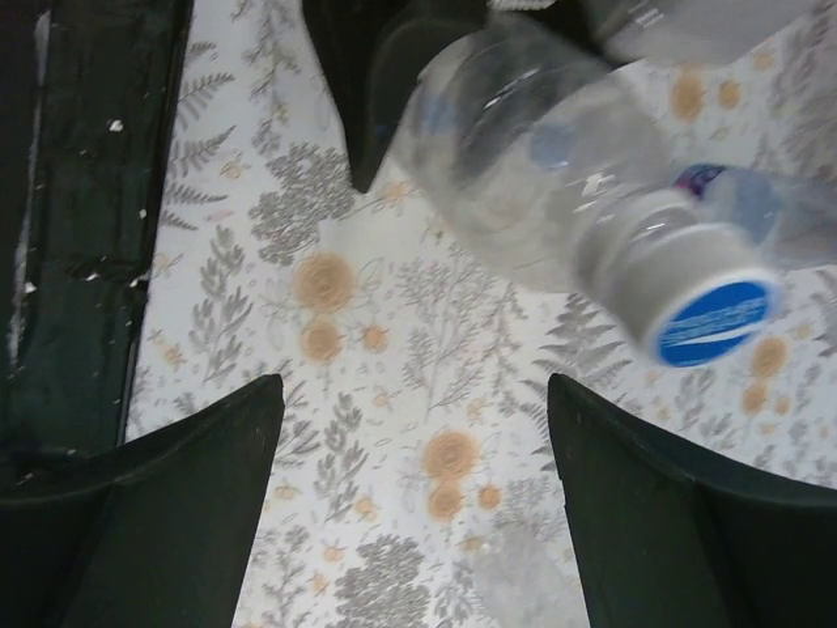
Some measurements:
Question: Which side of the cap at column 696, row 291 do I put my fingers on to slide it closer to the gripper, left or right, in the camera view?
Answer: right

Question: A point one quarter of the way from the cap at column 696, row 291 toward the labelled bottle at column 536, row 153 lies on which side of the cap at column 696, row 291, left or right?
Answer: left

